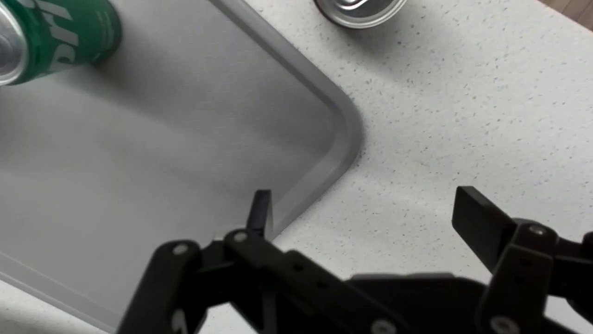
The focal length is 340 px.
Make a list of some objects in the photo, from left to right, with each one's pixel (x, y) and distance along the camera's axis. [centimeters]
1. green soda can: [38, 38]; 19.3 cm
2. gray tray: [201, 106]; 30.9 cm

